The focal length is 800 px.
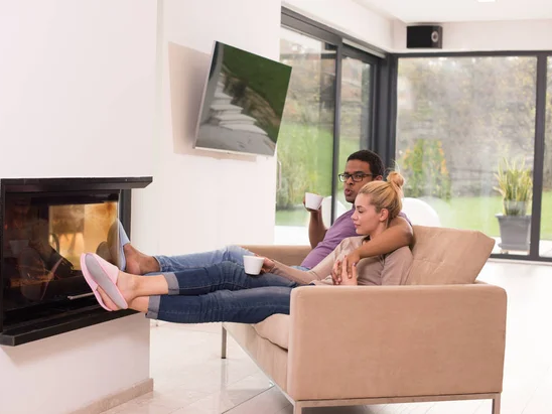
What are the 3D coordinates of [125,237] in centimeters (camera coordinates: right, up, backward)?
(-62, -12, -325)

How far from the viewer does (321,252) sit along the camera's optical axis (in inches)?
143

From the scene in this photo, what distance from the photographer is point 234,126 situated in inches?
217

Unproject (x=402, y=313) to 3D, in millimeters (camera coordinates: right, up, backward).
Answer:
(443, -374, -2789)

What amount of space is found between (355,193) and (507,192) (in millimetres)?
6318

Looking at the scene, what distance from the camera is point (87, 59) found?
2937 mm

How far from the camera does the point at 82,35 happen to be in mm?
2906

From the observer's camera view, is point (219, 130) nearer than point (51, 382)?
No

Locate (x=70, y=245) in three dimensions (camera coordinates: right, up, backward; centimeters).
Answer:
(-78, -15, -303)

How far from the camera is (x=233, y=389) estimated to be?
3.57 metres

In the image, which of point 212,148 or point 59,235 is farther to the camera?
point 212,148

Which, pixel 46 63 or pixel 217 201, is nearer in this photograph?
pixel 46 63

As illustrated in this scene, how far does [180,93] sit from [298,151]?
2.42 meters

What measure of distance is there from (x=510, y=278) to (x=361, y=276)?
5.13 metres

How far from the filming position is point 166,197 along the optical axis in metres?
4.94

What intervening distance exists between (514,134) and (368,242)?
6.91m

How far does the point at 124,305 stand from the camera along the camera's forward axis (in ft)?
9.18

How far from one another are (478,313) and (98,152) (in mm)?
1535

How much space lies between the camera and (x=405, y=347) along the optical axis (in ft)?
9.18

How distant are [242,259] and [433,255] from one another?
0.84 metres

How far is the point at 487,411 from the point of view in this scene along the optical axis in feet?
11.0
